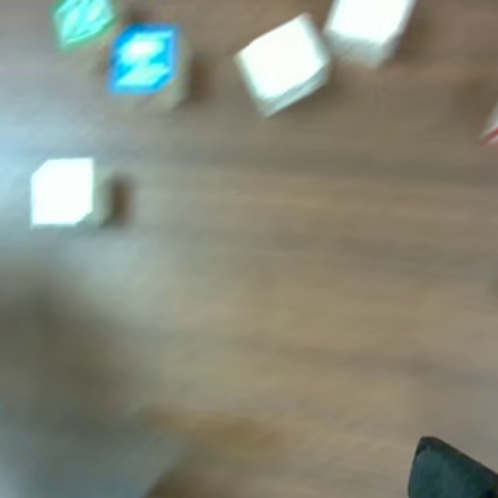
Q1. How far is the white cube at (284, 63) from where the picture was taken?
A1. Looks like 25.6 centimeters.

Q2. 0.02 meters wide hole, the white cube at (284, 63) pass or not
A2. no

